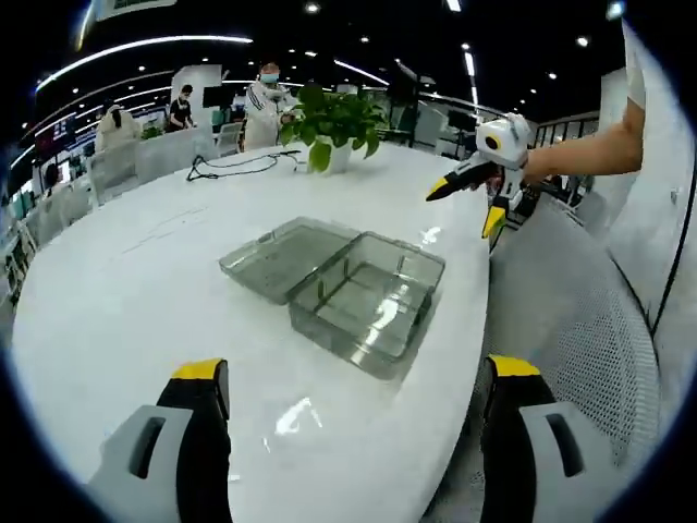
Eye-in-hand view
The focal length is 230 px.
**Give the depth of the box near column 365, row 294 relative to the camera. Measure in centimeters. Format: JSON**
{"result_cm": 26.9}

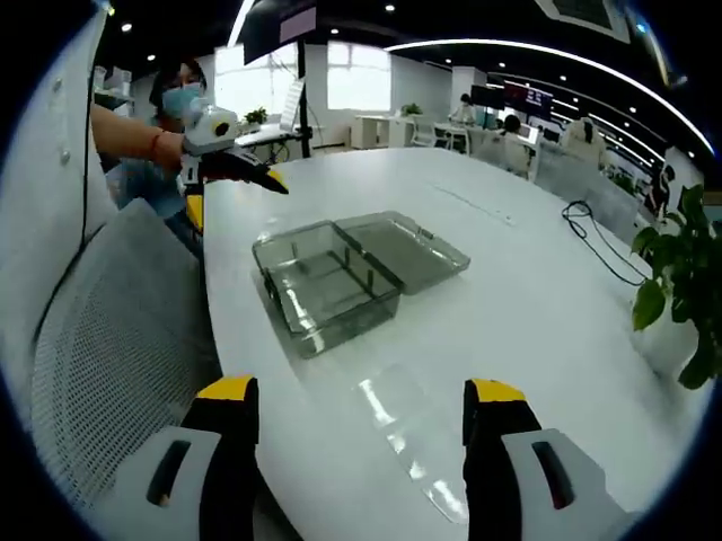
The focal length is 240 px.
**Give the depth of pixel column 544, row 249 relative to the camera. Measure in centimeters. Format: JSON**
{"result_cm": 37.7}

